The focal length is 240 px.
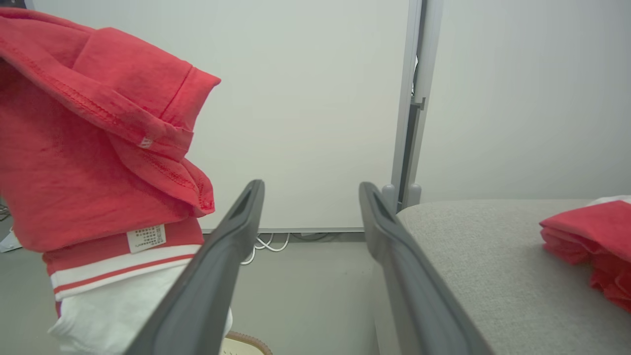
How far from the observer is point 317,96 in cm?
65.2

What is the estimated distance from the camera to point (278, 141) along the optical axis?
70.7cm

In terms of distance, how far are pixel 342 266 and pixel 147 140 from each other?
72.7 centimetres

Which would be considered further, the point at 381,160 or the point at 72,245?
the point at 381,160

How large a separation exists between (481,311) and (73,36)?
16.14 inches

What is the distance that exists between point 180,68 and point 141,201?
10.2 centimetres

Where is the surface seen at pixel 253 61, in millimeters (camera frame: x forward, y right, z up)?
(621, -154, 294)

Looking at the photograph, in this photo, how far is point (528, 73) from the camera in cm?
59.8

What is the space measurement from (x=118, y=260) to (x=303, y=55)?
58.4 cm

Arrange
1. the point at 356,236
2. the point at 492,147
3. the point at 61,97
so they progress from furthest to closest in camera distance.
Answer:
the point at 356,236
the point at 492,147
the point at 61,97

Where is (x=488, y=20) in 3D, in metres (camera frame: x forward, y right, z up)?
(0.556, 0.419, 0.372)

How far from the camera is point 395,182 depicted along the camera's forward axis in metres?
0.75

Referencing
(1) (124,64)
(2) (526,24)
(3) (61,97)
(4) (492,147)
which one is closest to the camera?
(3) (61,97)

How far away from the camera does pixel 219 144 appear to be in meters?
0.72

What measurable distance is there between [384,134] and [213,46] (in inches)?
20.10

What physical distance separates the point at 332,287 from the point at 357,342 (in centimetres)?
16.8

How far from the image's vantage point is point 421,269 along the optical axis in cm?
6.6

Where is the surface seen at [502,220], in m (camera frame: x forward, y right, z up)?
(0.373, 0.299, -0.071)

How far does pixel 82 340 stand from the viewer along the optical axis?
0.15 m

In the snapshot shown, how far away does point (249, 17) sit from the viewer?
57.9 centimetres

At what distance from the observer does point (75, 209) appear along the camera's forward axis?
14.7 centimetres

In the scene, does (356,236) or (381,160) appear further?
(356,236)

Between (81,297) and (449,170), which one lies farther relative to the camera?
(449,170)
